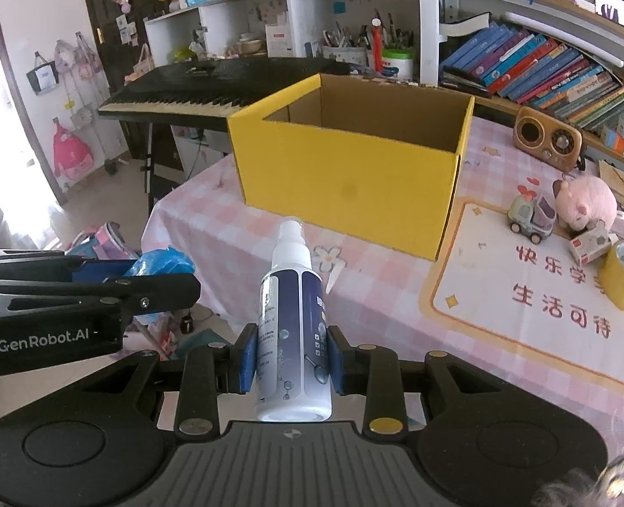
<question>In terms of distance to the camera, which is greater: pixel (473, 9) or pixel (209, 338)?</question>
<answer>pixel (209, 338)</answer>
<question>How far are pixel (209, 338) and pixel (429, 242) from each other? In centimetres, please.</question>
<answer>95.9</answer>
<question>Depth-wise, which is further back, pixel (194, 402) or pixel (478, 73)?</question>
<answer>pixel (478, 73)</answer>
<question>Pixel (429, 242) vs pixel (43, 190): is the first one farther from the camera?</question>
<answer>no</answer>
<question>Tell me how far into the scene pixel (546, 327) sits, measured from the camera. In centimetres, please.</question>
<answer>23.9</answer>
